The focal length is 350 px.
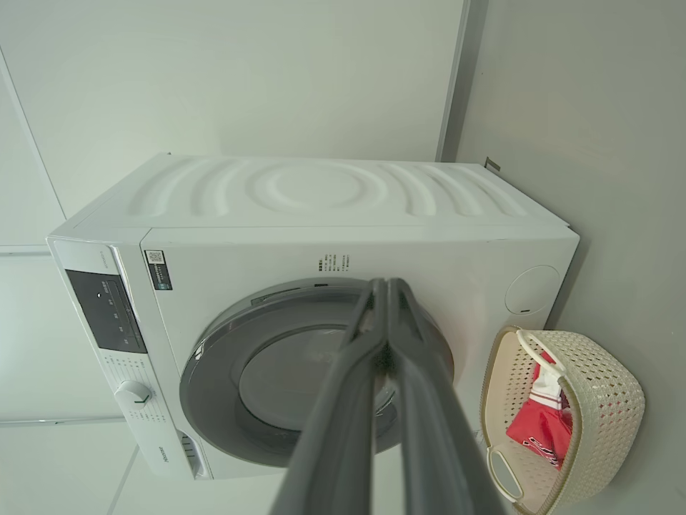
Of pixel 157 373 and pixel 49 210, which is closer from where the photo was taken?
pixel 157 373

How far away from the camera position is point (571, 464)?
389 millimetres

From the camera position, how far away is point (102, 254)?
52.6 centimetres

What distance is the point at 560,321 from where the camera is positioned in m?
0.579

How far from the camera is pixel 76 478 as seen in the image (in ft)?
4.160

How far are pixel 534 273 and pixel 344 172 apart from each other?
1.379ft

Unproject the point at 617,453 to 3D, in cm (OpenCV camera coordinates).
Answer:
(35.8, 25.5, 40.2)

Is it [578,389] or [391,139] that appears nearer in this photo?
[578,389]

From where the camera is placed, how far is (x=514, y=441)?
0.583 meters

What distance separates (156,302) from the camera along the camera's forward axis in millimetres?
557

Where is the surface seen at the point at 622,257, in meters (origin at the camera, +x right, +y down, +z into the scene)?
(0.397, -0.001, 0.464)

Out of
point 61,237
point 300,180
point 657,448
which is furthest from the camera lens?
point 300,180

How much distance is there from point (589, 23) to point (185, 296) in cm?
78.3

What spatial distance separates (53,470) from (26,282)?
73.7 cm

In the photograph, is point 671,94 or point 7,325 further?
point 7,325

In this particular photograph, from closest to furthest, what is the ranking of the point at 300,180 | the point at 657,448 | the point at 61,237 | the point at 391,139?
1. the point at 657,448
2. the point at 61,237
3. the point at 300,180
4. the point at 391,139

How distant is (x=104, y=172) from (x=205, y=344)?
0.789m

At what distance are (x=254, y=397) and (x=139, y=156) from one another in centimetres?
77.1

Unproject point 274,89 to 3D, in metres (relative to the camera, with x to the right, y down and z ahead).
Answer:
(-0.179, -0.442, 0.978)

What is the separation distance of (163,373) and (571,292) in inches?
28.29

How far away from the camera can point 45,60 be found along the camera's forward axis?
0.901m

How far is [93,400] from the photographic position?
1409mm

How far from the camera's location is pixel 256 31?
0.921 metres
